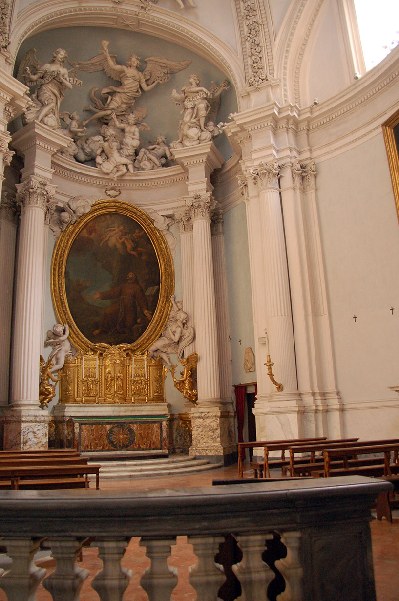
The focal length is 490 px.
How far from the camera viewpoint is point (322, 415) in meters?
11.6

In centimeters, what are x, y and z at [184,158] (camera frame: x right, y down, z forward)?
(-46, -428, 1487)

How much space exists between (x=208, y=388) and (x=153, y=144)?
841 centimetres

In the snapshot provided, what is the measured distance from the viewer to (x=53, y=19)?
45.6 ft

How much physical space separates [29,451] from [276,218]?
8103 mm

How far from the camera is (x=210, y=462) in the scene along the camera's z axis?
42.0 feet

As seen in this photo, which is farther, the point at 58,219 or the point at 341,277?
the point at 58,219

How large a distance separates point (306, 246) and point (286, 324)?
221cm

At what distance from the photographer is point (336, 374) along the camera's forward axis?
12050 millimetres

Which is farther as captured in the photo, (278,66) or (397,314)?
(278,66)

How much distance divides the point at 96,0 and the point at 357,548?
634 inches

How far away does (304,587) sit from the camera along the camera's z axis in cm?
179

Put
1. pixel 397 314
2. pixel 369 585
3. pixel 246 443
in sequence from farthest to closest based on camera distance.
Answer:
pixel 397 314, pixel 246 443, pixel 369 585

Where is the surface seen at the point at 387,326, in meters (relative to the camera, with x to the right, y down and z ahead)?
(4.26, 0.59, 11.20)

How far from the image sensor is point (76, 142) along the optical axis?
1574 centimetres

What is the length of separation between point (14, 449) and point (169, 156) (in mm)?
10149

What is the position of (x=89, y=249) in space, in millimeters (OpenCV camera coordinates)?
(-3417, -1571, 15340)

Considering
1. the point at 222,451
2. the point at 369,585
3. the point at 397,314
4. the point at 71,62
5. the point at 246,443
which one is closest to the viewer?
the point at 369,585

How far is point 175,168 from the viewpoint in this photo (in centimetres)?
1583

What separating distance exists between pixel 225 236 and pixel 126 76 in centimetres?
603

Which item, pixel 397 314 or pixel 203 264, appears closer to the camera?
pixel 397 314

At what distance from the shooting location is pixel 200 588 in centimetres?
181

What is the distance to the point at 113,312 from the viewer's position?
15127 mm
